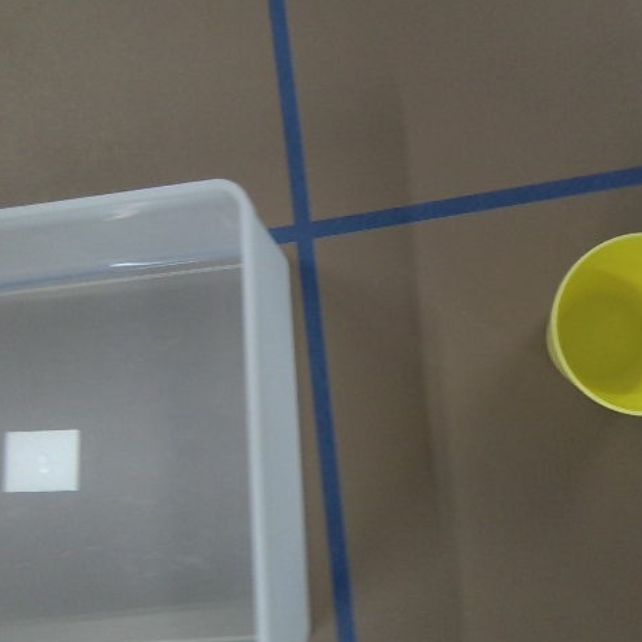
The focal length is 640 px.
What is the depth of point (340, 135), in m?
0.37
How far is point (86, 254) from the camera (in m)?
0.34
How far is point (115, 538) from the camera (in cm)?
35.8
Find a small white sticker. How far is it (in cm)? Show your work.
Position in the image: (41, 459)
Edge pixels: (40, 432), (40, 491)
Apparent size = 491 − 432 = 59 px
Physical size ≈ 3.3 cm
Depth = focal length × physical size ÷ apparent size = 640 × 3.3 ÷ 59 = 35.8 cm
